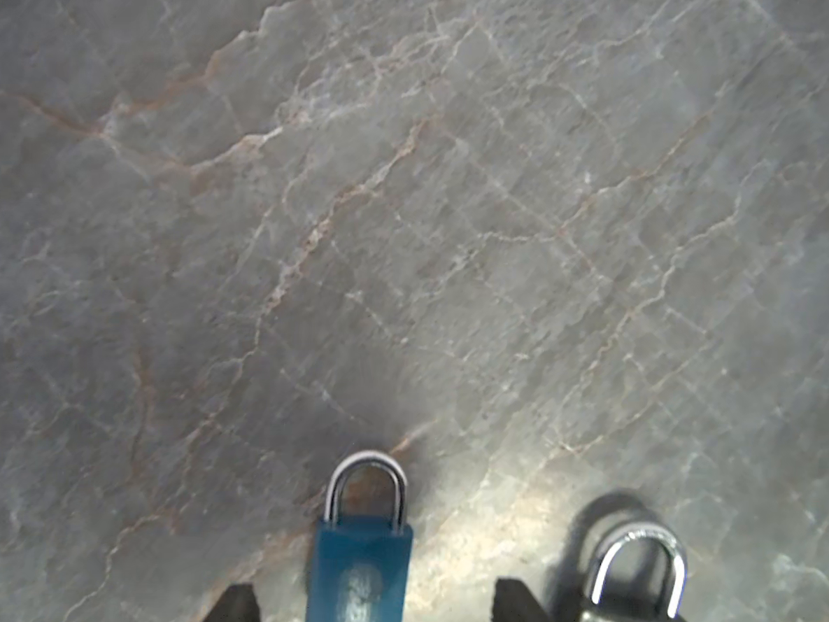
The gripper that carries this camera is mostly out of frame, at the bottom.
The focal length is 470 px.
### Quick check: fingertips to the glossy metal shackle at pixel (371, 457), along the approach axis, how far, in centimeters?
3.5 cm.

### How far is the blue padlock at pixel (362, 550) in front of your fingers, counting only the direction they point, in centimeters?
2.1 cm.

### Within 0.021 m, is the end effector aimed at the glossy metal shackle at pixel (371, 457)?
Yes.

